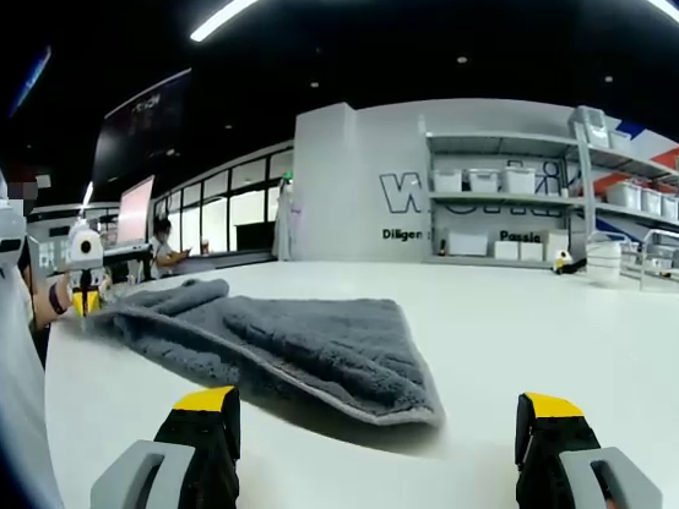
From the viewpoint, the spot at pixel x=311, y=180 is farther than the spot at pixel x=558, y=324 by approximately 2.79 m.
Between the spot at pixel x=590, y=218 and the spot at pixel x=333, y=133, the one that comes first in depth is the spot at pixel x=590, y=218.
The range from the camera to the spot at pixel x=223, y=206 is 4.73 m.
